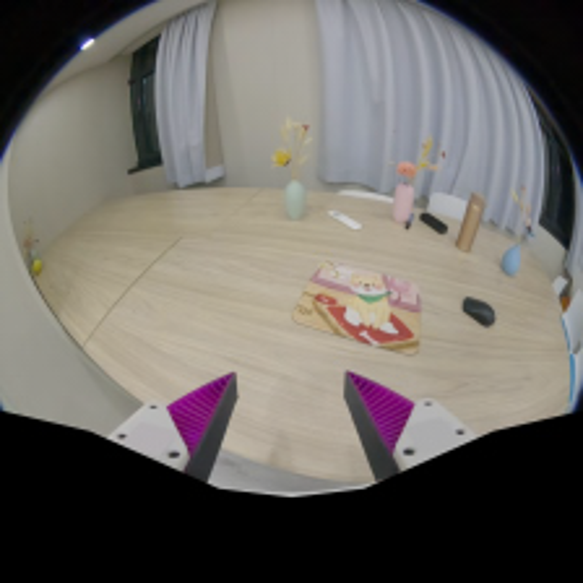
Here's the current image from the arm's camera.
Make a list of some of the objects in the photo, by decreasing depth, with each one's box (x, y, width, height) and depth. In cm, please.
- white chair: [427, 193, 41, 28]; 107.9 cm
- black remote control: [419, 213, 29, 21]; 72.9 cm
- white remote control: [328, 211, 34, 18]; 71.2 cm
- green vase: [284, 180, 23, 41]; 66.7 cm
- pink vase: [393, 182, 21, 42]; 65.8 cm
- artificial flower: [271, 148, 21, 19]; 59.2 cm
- artificial flower: [396, 161, 20, 19]; 57.2 cm
- brown cylinder: [455, 193, 29, 59]; 50.8 cm
- cartoon dog mouse pad: [294, 263, 128, 91]; 44.9 cm
- black computer mouse: [463, 297, 32, 28]; 39.4 cm

